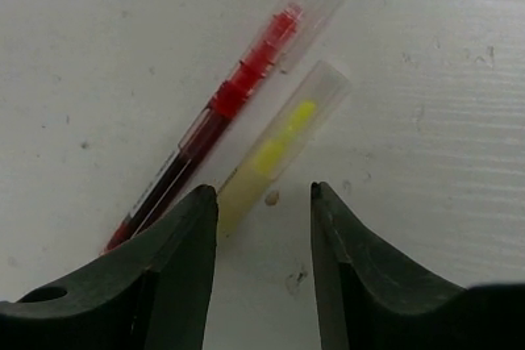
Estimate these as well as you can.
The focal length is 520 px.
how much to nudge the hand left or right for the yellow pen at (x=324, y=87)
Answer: right by 1.8 cm
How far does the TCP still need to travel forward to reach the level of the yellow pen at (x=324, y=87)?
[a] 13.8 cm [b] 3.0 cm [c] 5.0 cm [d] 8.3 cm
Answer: b
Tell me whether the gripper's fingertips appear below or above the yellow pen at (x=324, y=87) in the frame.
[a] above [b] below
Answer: b
